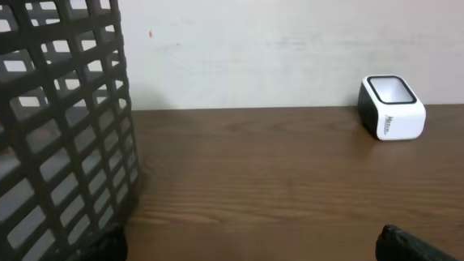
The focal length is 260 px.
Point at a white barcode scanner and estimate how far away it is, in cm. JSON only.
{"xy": [391, 109], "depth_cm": 45.7}
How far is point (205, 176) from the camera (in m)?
0.407
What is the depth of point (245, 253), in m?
0.286
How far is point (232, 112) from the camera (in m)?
0.613
